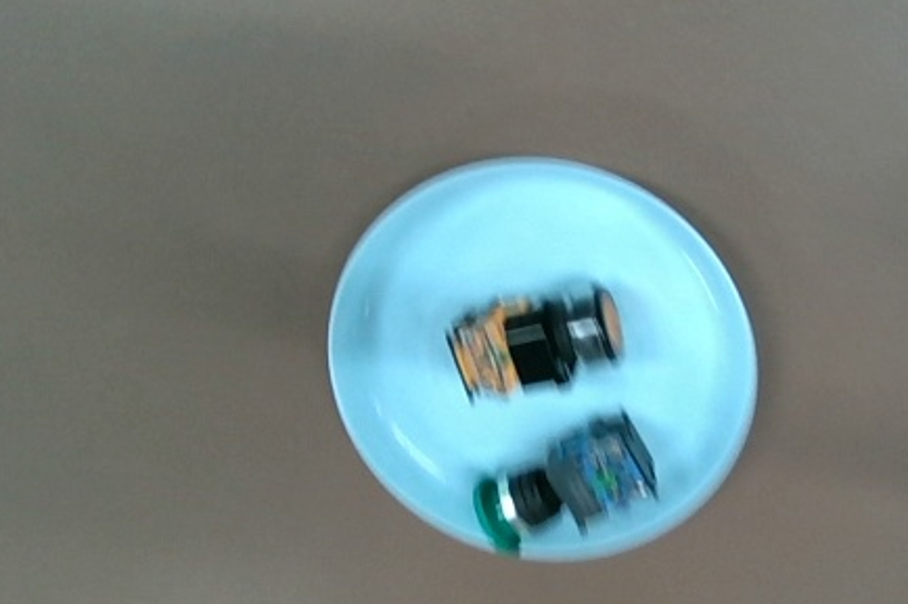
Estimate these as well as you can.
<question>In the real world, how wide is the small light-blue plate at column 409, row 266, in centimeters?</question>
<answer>18.5 cm</answer>
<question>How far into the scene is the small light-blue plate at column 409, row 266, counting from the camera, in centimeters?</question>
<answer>35.6 cm</answer>
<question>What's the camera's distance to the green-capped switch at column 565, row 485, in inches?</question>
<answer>14.0 in</answer>
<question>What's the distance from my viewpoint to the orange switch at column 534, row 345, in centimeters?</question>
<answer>33.2 cm</answer>
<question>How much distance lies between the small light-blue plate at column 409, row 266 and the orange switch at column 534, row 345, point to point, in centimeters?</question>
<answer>7.0 cm</answer>
